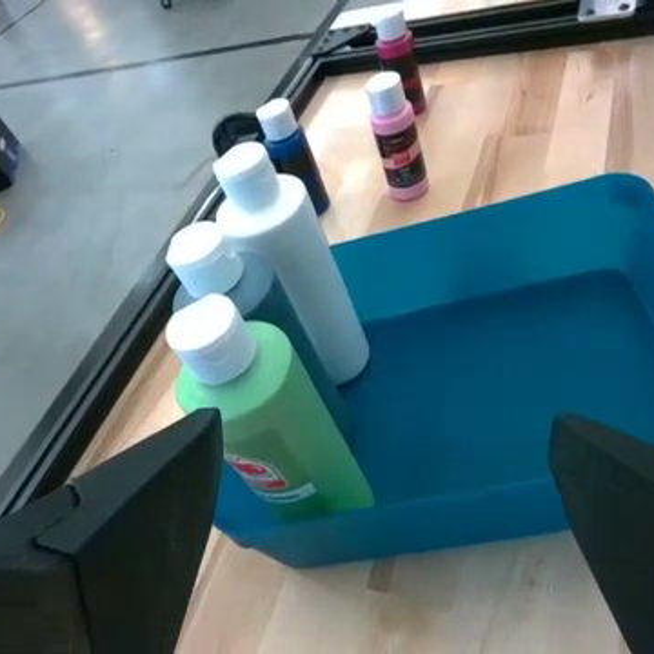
Q1. Does sliding the white cap seen at x=209, y=338 across to the small blue bottle seen at x=286, y=144 bring it closer to the camera or take it farther from the camera?
Options: closer | farther
A1. farther

Q2. Could the fingertips reach the magenta bottle seen at x=391, y=111 by traveling at most 20 in in a straight line?
Options: No | Yes
A2. Yes

Q3. The magenta bottle seen at x=391, y=111 stays put; if you carried the green bottle seen at x=242, y=375 there, would you move it right or left across the image?
Options: right | left
A3. right

